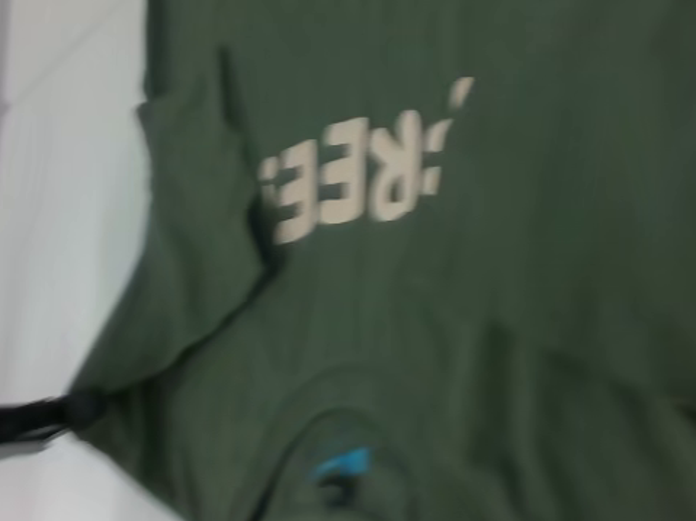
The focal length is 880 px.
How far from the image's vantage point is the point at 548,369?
12.92 inches

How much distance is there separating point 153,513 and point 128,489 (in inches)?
1.57

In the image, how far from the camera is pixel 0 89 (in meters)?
1.021

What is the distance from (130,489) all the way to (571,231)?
1.335ft

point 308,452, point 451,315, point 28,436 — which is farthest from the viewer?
point 28,436

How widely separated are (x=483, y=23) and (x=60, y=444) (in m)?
0.514

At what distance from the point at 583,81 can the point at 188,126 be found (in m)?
0.322

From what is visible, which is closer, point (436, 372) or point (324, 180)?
point (436, 372)

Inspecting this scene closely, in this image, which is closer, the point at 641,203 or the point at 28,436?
the point at 641,203

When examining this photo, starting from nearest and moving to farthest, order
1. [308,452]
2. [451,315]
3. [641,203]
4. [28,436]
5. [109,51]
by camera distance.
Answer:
1. [641,203]
2. [451,315]
3. [308,452]
4. [28,436]
5. [109,51]

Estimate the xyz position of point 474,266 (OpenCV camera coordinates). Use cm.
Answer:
(5.2, 0.2, 36.5)

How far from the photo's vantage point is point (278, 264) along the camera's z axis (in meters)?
0.492

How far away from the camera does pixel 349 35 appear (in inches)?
18.31

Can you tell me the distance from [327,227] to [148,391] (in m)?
0.209

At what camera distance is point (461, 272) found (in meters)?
0.371

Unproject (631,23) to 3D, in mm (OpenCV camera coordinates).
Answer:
(99, -83, 312)

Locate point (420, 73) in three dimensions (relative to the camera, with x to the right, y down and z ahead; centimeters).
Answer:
(3.4, -8.8, 41.5)

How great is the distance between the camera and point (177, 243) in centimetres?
57.9

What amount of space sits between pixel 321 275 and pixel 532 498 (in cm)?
17.3

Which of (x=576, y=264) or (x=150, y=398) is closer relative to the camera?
(x=576, y=264)

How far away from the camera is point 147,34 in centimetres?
65.6

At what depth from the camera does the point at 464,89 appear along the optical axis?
0.388 meters

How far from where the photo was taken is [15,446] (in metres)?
0.525
